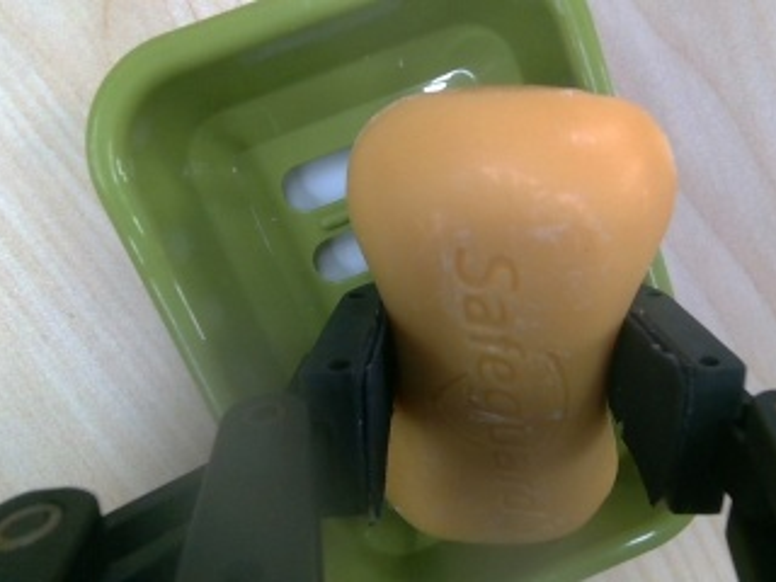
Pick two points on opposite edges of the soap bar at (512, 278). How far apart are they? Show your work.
Physical span ≈ 7.5 cm
Endpoints: (512, 88), (512, 541)
Span in pixels = 541 − 88 = 453 px
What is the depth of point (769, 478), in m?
0.060
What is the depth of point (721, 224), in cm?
14.4
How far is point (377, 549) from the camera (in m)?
0.124
